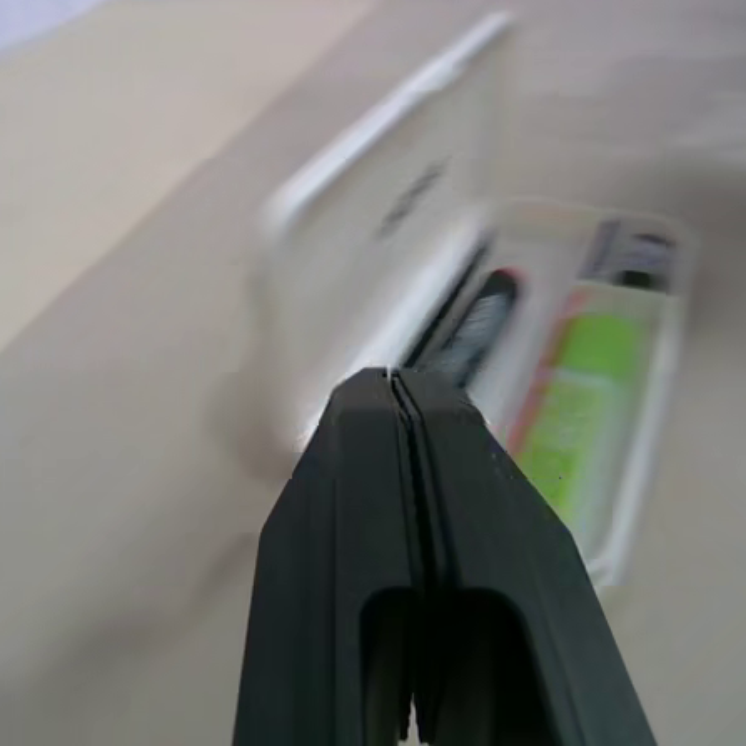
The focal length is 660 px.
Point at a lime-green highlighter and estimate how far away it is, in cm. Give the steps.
Pixel: (573, 438)
Edges: (541, 398), (626, 432)
Size in the image = √((626 − 541)² + (432 − 398)²) = 92 px
Physical size ≈ 2.6 cm
Distance = focal length × physical size / size in the image = 660 × 2.6 / 92 = 18.7 cm
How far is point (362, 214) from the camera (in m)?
0.176
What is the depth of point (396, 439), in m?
0.073
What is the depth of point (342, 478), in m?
0.068
